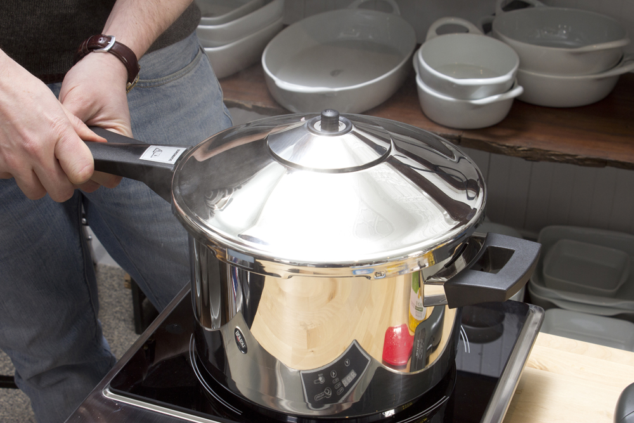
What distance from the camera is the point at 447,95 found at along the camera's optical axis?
1080 mm

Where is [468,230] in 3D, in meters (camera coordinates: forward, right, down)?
(0.40, 0.12, 0.01)

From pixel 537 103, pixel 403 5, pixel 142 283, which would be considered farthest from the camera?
pixel 403 5

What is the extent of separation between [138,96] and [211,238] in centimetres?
44

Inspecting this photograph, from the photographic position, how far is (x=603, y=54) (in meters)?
1.06

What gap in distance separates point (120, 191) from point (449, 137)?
694 millimetres

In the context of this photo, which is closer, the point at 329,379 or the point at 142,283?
the point at 329,379

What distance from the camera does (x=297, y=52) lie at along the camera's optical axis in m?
1.38

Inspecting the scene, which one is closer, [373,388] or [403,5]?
[373,388]

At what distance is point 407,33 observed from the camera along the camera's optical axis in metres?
1.31

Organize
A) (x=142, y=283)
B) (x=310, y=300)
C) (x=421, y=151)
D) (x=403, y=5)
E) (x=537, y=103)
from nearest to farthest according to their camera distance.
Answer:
(x=310, y=300), (x=421, y=151), (x=142, y=283), (x=537, y=103), (x=403, y=5)

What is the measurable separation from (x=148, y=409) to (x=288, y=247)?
0.72ft

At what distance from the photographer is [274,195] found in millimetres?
406

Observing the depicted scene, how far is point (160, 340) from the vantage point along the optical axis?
0.53 m

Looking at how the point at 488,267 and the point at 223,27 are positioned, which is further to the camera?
the point at 223,27

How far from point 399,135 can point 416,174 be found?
69 mm

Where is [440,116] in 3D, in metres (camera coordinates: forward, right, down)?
(1.12, 0.27, -0.20)

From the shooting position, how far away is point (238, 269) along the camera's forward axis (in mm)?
410

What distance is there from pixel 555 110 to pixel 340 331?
98 cm

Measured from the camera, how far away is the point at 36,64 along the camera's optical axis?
0.70 metres

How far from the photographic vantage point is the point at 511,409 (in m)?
0.51

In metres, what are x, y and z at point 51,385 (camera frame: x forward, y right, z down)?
(0.84, -0.43, 0.28)

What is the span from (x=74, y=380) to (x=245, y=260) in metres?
0.62
